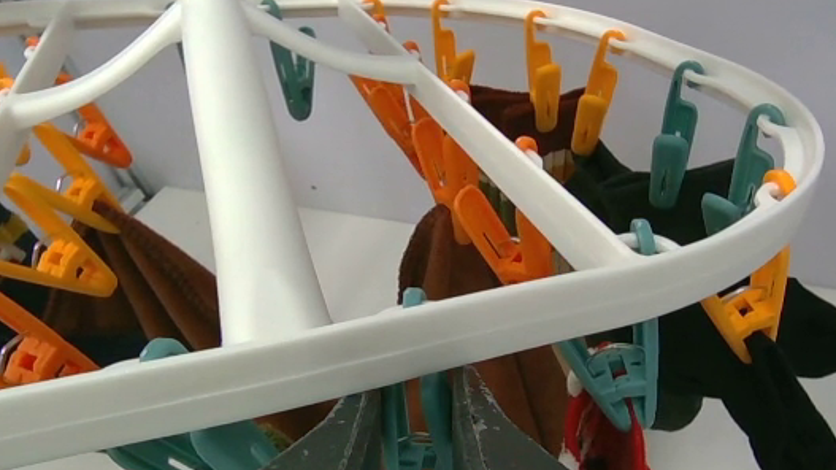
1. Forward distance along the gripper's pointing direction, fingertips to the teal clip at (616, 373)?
Estimated 1.9cm.
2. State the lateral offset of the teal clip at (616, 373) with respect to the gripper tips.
Should be 5.7cm right.
